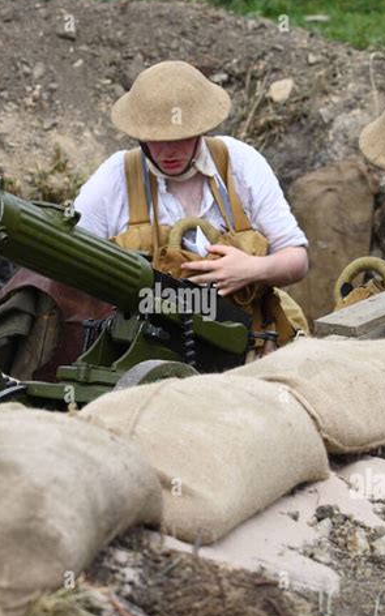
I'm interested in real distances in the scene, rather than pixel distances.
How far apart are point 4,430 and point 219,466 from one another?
81 cm

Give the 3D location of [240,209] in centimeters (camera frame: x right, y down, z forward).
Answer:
(20, -42, 639)

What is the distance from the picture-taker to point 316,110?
935 centimetres

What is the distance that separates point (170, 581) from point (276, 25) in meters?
7.17

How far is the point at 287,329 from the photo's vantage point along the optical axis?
6504 millimetres

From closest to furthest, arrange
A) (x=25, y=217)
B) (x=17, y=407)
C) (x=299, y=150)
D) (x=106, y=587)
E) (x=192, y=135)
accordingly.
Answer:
(x=106, y=587), (x=17, y=407), (x=25, y=217), (x=192, y=135), (x=299, y=150)

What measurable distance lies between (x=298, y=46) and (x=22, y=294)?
440 centimetres

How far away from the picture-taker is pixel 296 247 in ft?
21.1

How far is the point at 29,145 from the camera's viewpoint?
29.9 feet

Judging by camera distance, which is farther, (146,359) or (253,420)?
(146,359)

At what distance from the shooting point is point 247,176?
6.43m

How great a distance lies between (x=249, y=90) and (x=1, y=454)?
649cm

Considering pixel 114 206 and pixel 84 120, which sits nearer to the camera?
pixel 114 206

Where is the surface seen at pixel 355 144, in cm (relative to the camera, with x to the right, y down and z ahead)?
(98, -99, 910)

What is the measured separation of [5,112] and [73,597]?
6.38m

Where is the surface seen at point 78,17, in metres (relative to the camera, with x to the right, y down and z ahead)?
(-0.75, -1.92, 9.98)

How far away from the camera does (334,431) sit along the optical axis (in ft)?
15.7

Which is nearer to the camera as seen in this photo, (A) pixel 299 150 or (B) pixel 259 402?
(B) pixel 259 402

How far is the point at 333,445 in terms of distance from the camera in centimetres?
484

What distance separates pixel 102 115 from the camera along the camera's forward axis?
949cm

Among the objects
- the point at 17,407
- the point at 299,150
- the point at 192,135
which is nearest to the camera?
the point at 17,407

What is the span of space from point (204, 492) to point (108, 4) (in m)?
6.78

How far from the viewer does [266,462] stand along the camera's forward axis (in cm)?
433
